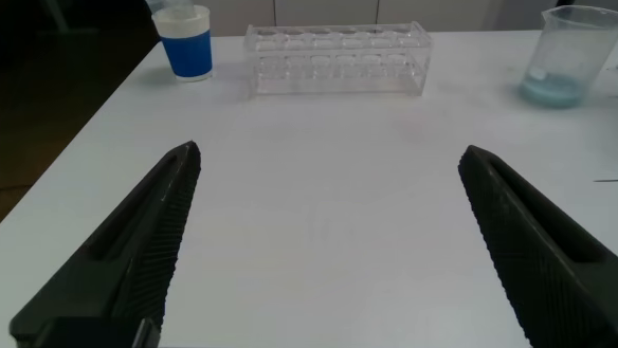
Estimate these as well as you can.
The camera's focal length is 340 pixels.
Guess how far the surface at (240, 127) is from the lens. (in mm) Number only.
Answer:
408
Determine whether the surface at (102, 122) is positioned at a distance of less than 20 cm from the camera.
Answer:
no
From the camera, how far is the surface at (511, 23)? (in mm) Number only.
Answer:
1233
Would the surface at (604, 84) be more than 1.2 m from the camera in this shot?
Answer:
no
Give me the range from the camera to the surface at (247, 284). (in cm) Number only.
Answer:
25.2
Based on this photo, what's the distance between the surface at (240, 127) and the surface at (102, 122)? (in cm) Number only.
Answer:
17.9
